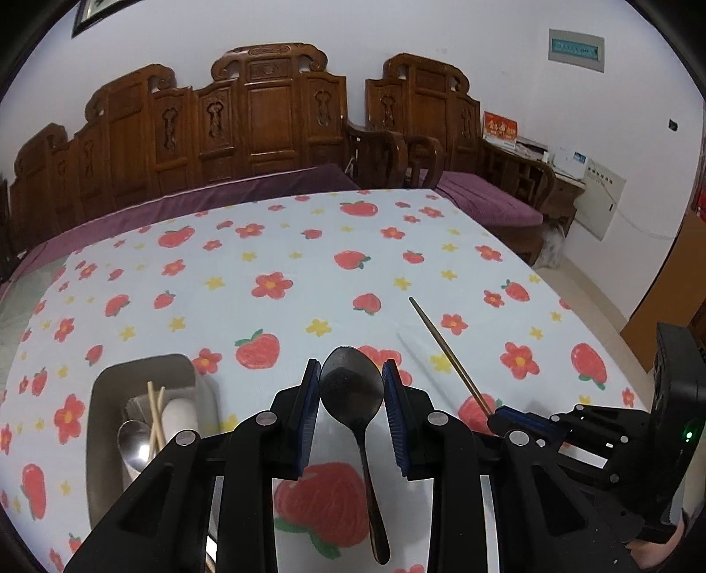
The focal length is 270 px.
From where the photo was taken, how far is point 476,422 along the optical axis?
0.225m

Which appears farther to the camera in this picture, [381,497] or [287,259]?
[287,259]

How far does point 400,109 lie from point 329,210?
0.988m

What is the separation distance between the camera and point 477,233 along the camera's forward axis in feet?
1.687

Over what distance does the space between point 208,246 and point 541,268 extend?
1.726m

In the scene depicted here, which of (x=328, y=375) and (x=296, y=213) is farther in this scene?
(x=296, y=213)

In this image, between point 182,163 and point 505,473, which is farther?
point 182,163

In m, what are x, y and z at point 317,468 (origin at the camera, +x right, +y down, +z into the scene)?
(-0.029, 0.138, 0.191)

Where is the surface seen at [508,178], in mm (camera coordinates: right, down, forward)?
(801, -624, 1124)

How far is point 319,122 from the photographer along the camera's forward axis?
1026 millimetres

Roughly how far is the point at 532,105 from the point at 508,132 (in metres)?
0.383

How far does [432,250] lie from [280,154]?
0.933 m

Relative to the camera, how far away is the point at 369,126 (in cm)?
111.7

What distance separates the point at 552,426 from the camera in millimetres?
137

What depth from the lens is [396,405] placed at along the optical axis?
8.8 cm

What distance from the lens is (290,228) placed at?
0.471 m

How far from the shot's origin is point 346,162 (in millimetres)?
1097
